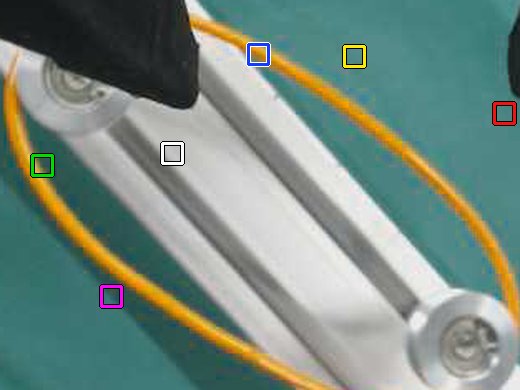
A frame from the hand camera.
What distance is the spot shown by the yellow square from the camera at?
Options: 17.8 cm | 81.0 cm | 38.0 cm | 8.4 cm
38.0 cm

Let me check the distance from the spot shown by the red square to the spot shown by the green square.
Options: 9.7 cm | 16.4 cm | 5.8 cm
16.4 cm

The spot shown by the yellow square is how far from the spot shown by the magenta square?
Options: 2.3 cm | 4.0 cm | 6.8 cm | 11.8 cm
11.8 cm

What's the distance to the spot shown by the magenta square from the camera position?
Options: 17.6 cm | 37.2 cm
37.2 cm

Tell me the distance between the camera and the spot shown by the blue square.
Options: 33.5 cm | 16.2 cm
33.5 cm

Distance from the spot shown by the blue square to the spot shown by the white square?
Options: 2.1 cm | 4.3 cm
4.3 cm

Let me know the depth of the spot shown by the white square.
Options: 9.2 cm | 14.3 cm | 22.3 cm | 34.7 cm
34.7 cm

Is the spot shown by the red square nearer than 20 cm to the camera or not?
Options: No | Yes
No

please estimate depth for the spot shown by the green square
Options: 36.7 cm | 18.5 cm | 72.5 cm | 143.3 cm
36.7 cm

